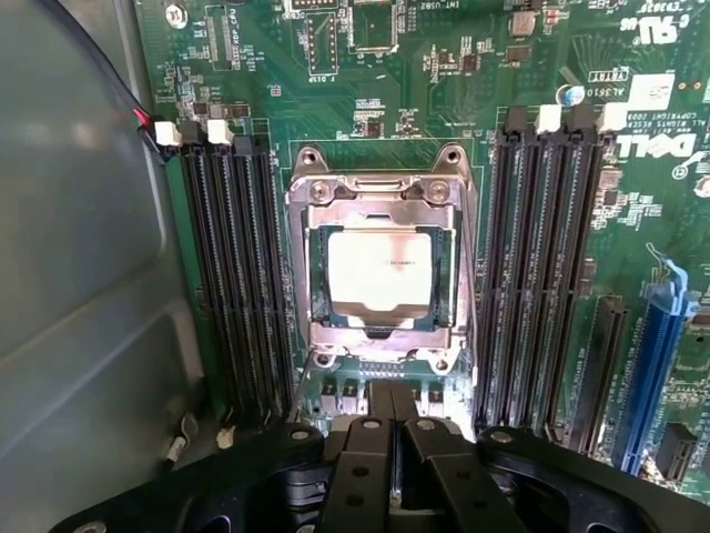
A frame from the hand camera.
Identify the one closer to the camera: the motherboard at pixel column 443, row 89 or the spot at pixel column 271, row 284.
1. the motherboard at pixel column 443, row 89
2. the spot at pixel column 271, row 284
1

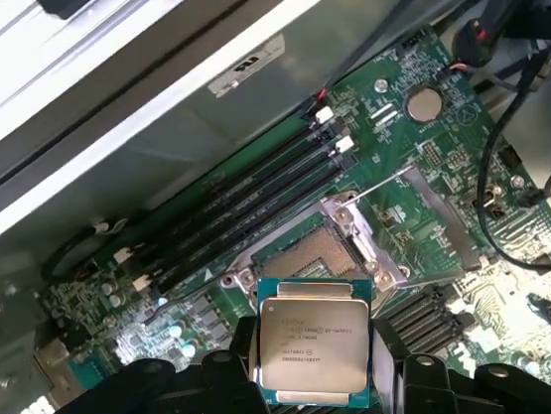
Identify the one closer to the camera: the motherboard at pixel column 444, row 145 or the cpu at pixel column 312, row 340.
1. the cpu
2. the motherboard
1

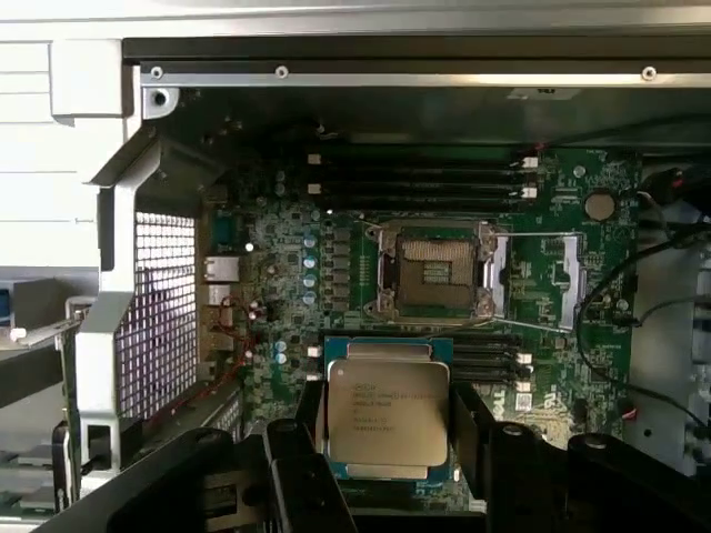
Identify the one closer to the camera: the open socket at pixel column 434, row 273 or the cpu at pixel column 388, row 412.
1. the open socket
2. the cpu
2

